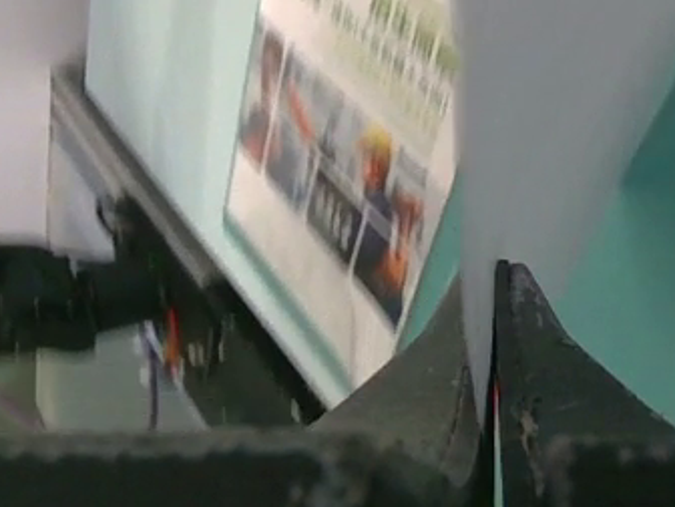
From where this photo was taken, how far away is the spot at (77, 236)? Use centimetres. Maybe 98.1 centimeters.
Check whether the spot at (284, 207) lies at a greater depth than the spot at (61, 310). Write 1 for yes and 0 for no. 0
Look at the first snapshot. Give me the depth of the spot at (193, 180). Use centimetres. 70.5 centimeters from the camera.
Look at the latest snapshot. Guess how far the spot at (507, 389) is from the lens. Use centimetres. Maybe 9.0 centimeters.
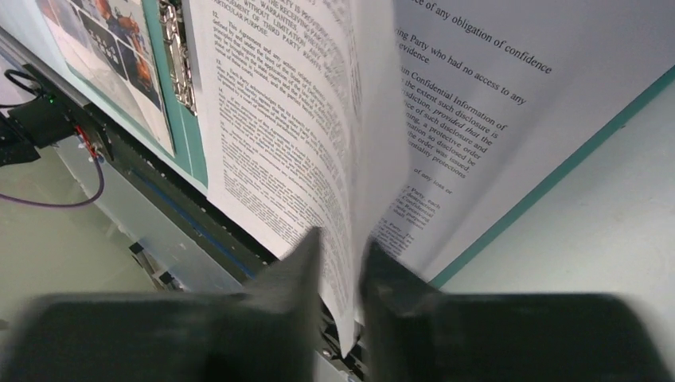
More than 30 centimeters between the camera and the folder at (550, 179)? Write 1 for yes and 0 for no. 0
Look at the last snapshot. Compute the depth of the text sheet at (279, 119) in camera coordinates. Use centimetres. It's roughly 21.2 centimeters from the lens.
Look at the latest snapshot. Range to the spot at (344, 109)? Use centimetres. I'd estimate 17.2 centimeters.
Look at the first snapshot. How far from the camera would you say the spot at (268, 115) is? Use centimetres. It's about 58.4 centimeters away.
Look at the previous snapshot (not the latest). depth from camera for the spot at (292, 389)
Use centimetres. About 62.9 centimeters.
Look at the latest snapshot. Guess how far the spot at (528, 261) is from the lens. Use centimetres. Close to 16.4 centimeters.
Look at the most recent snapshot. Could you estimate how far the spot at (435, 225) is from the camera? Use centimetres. Looks like 18.5 centimeters.
